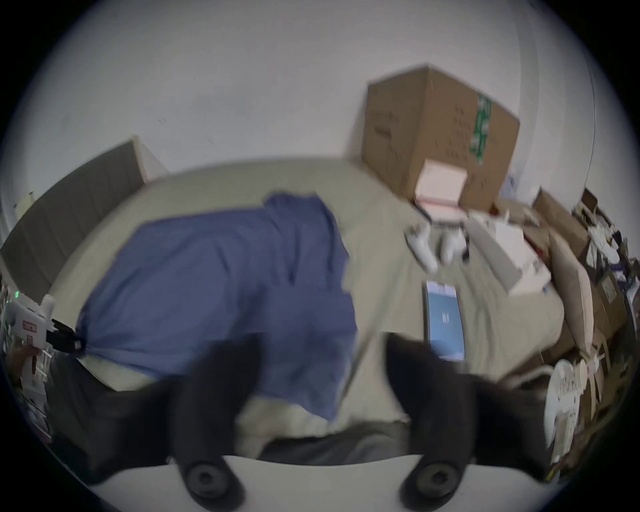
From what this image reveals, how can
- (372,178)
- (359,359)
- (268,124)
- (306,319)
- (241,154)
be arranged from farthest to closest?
(241,154) → (268,124) → (372,178) → (306,319) → (359,359)

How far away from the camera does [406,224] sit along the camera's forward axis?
0.49 meters

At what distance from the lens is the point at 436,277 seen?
34.5cm

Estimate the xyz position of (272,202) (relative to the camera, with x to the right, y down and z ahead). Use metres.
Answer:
(-0.133, -0.150, 0.502)

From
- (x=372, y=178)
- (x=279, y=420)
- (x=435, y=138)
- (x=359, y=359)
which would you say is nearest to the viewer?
(x=279, y=420)

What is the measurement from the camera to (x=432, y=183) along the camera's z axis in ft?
1.86

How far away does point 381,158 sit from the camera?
720mm

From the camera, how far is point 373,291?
1.030 ft

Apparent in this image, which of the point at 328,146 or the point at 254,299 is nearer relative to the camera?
the point at 254,299

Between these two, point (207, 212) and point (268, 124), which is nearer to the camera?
point (207, 212)

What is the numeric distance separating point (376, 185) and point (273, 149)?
66.3 centimetres

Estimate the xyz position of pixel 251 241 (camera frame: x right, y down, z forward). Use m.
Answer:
(-0.140, -0.030, 0.370)

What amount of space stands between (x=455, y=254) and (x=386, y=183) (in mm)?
428

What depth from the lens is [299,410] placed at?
6.91 inches

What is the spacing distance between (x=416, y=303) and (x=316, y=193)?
1.480 ft

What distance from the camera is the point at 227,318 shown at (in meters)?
0.26

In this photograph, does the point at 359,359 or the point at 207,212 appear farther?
the point at 207,212

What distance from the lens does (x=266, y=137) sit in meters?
0.92

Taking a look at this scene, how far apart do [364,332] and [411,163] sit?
548 millimetres

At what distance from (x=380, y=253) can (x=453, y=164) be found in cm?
48.8

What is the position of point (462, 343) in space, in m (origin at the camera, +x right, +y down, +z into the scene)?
(0.234, 0.143, 0.231)

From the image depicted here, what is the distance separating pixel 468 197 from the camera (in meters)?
0.60

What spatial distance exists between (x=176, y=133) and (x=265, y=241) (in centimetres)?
112.6
